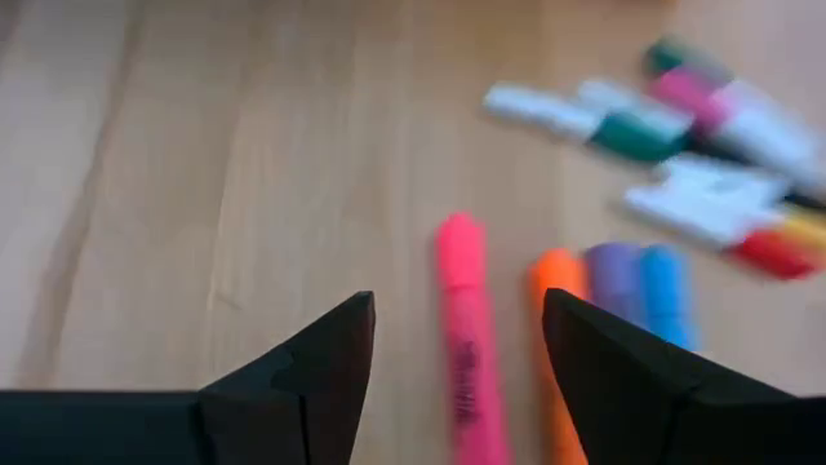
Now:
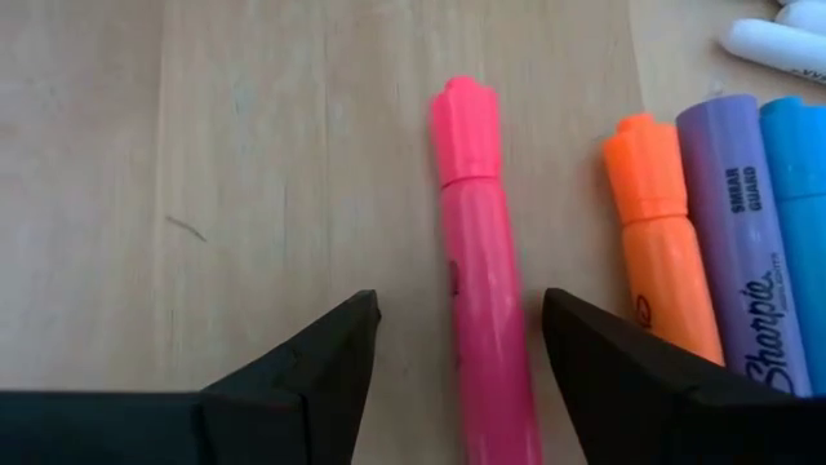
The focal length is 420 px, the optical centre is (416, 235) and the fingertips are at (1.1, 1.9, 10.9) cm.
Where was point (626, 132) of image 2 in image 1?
[550, 259]
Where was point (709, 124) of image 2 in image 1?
[604, 259]
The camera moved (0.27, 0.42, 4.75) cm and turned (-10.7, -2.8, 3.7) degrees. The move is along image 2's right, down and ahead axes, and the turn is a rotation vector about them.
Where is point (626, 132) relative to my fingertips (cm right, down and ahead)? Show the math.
Match in image 1: (550, 259)
Lens distortion: small
Without the rotation = (550, 259) rotated by (10.7, 2.8, -3.7) degrees = (573, 170)
Disparity in x = 573 - 626 = -53 px
Pixels from centre = 573 - 416 = 157 px
Depth = (focal length * move right - pixels from centre * move ahead) / disparity = (420 * 0.27 - 157 * 4.75) / (-53) = (113.4 - 745.75) / (-53) = -632.35 / (-53) = 11.9 cm
Right of the camera = (x - centre x) * depth / focal length = (626 - 416) * 11.9 / 420 = 6.0 cm
Down from the camera = (y - centre y) * depth / focal length = (132 - 235) * 11.9 / 420 = -2.9 cm
From the fingertips = (right, down, depth) - fingertips = (6.0, -2.9, 11.9) - (1.1, 1.9, 10.9) = (4.9, -4.8, 1.0) cm
If I closed now, would that point be between the fingertips? no
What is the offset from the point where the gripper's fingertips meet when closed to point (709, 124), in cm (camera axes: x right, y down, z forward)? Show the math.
Match in image 1: (604, 259)
Lens distortion: small
Without the rotation = (604, 259) rotated by (10.7, 2.8, -3.7) degrees = (630, 167)
Disparity in x = 630 - 709 = -79 px
Pixels from centre = 630 - 416 = 214 px
Depth = (focal length * move right - pixels from centre * move ahead) / disparity = (420 * 0.27 - 214 * 4.75) / (-79) = (113.4 - 1016.5) / (-79) = -903.1 / (-79) = 11.4 cm
Right of the camera = (x - centre x) * depth / focal length = (709 - 416) * 11.4 / 420 = 8.0 cm
Down from the camera = (y - centre y) * depth / focal length = (124 - 235) * 11.4 / 420 = -3.0 cm
From the fingertips = (right, down, depth) - fingertips = (8.0, -3.0, 11.4) - (1.1, 1.9, 10.9) = (6.9, -4.9, 0.5) cm
If I closed now, would that point be between the fingertips? no
